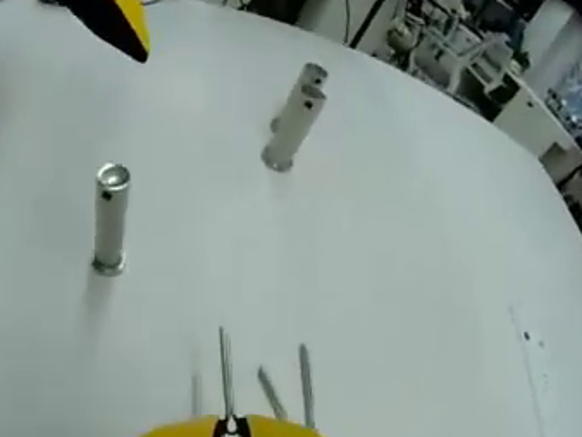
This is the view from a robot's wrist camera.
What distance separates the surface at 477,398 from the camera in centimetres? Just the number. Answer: 23.0
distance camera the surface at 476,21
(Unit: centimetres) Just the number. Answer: 443.6
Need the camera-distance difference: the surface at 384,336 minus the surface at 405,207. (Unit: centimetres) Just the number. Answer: -10.1
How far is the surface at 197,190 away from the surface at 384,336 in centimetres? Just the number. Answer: 15.3
